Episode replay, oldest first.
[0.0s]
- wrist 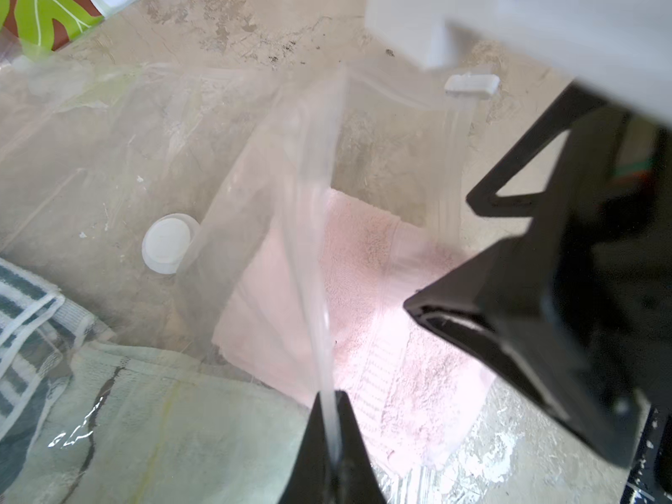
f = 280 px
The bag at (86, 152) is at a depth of 0.301 metres.
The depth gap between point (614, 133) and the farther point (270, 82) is 0.265 metres.
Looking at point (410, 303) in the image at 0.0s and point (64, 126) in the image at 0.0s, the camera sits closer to point (410, 303) in the image at 0.0s.
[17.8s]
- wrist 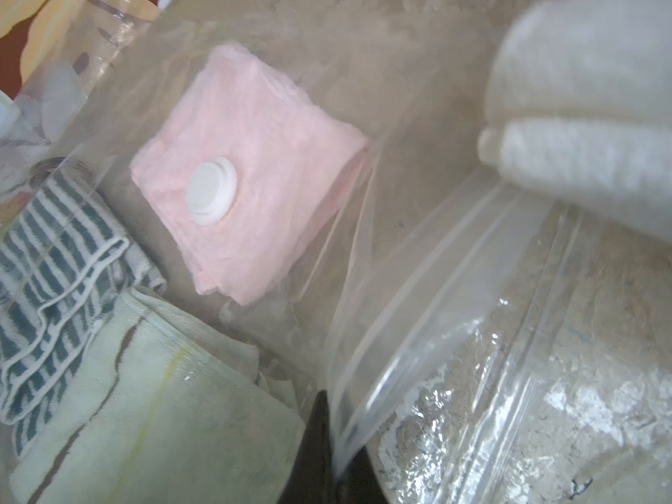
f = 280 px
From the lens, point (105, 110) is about 0.369 metres away.
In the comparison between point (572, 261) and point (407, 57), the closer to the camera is point (572, 261).
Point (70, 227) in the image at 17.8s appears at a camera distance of 0.266 metres.
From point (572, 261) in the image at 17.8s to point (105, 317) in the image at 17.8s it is 0.334 metres.
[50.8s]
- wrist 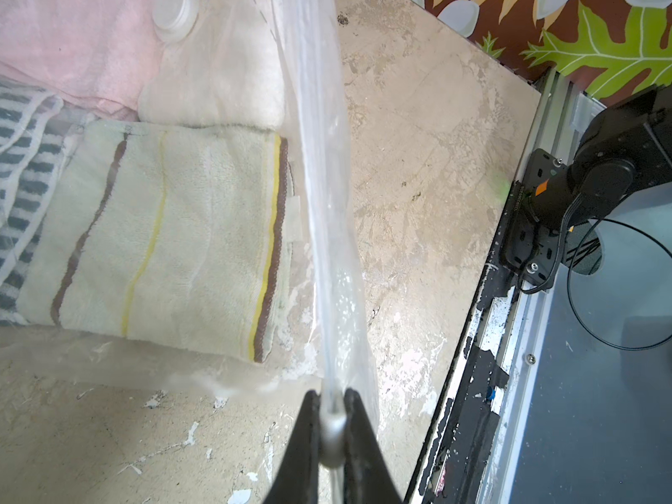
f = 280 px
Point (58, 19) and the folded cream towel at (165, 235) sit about 0.216 metres from each other.
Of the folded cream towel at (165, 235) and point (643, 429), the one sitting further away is point (643, 429).
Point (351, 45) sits 0.412 metres from the camera.
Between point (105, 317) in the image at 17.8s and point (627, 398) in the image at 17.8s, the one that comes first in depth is point (627, 398) in the image at 17.8s.
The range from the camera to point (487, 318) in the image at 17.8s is 0.175 metres.
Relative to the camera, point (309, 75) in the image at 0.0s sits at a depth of 0.337 metres.
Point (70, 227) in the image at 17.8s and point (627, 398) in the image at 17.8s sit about 0.430 metres from each other.
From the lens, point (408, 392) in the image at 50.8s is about 0.281 metres away.
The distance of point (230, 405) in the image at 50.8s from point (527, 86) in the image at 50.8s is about 0.618 metres.
